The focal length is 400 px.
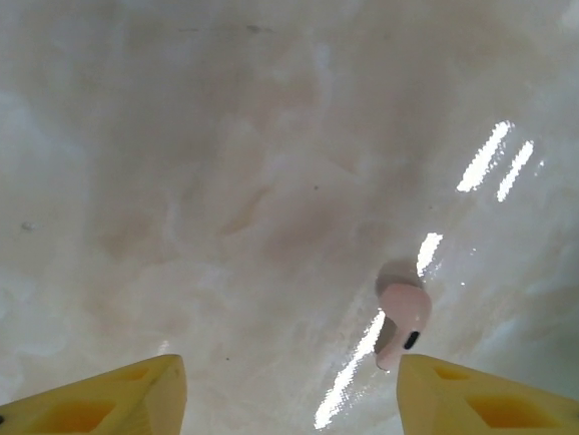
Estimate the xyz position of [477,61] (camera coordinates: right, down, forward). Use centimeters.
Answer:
(5.3, -4.4, 11.2)

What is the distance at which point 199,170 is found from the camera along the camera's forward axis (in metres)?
0.13

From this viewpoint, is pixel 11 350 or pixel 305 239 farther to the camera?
pixel 11 350

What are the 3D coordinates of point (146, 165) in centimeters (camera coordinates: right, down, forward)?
(-4.7, -1.7, 13.1)

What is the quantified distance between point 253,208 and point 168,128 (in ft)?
0.12

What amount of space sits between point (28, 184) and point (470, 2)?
0.501 ft

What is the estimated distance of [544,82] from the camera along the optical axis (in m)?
0.11

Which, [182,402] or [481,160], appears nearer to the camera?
[182,402]

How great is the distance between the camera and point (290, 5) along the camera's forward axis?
0.11m

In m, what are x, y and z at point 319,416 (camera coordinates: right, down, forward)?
(0.011, 0.075, 0.147)

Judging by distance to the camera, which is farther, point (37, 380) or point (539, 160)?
point (37, 380)

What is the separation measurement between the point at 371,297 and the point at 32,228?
124mm

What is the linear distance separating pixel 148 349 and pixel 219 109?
9.3 cm

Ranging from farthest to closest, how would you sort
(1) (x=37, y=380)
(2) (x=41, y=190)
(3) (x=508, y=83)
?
1. (1) (x=37, y=380)
2. (2) (x=41, y=190)
3. (3) (x=508, y=83)

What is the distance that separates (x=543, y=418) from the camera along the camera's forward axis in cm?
6.3

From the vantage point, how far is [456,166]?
11.9 cm

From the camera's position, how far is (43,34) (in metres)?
0.12

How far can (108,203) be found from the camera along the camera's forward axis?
0.14 m

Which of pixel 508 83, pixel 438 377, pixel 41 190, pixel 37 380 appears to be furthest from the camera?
pixel 37 380

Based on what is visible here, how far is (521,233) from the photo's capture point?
0.12m

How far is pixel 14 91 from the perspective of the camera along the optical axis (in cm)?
13.0

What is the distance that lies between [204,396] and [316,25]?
13.7cm

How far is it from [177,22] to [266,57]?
29mm
